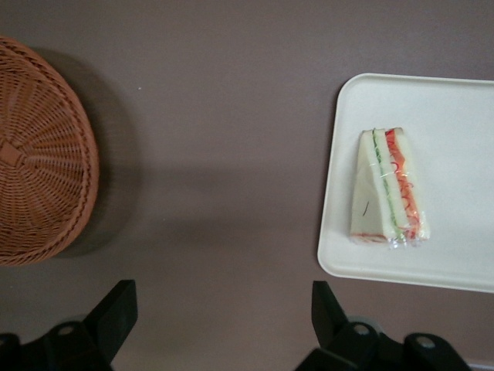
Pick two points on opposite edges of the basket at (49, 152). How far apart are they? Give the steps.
Actual size ≈ 23.7 cm
Opposite edges: (49, 66), (49, 256)
Size in the image = 256 − 66 = 190 px
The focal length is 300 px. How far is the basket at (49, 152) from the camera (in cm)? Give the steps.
Distance = focal length × actual size ÷ size in the image = 300 × 23.7 ÷ 190 = 37.4 cm
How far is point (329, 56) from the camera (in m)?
0.362
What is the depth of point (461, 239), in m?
0.395
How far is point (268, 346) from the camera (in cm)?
45.9
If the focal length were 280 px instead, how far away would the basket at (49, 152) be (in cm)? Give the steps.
Distance = focal length × actual size ÷ size in the image = 280 × 23.7 ÷ 190 = 34.9 cm
